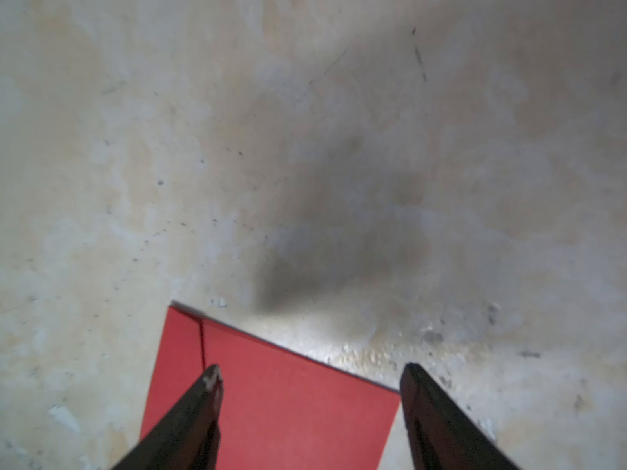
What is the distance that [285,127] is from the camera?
104 millimetres

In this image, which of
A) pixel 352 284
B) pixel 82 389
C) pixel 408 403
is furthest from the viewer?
pixel 82 389

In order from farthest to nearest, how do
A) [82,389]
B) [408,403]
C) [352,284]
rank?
[82,389] → [352,284] → [408,403]

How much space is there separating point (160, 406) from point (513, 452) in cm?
16.2

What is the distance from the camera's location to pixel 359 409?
12.0cm

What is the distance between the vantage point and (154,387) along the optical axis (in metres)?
0.130

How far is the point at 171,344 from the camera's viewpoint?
0.125m

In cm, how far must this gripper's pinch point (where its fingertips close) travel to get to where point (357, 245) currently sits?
5.1

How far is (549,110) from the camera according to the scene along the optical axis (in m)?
0.095

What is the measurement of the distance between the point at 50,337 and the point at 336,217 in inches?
6.22

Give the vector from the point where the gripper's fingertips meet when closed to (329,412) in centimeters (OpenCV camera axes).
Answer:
(1.1, 2.6, 2.6)

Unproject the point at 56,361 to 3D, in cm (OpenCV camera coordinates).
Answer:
(-13.5, 6.2, 13.4)

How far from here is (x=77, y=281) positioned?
0.409 ft

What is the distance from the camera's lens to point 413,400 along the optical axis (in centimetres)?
9.0

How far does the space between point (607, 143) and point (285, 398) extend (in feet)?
0.510

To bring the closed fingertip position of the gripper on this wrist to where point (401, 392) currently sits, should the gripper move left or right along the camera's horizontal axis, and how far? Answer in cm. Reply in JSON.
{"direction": "right", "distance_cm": 3.4}

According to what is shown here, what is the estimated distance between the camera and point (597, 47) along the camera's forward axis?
0.299ft

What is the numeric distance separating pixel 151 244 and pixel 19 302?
0.084 meters

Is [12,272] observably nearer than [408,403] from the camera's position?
No

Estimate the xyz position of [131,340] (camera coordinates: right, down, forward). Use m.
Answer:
(-0.089, 0.048, 0.127)

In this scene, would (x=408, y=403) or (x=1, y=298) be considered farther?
(x=1, y=298)

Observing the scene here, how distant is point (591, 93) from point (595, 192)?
3.2cm

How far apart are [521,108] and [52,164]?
0.644ft

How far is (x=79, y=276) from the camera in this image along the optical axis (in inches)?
4.89

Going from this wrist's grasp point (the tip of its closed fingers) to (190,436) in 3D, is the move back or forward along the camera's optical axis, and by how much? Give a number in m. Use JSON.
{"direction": "back", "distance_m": 0.026}

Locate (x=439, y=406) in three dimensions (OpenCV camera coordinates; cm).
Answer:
(3.5, 4.4, 7.5)
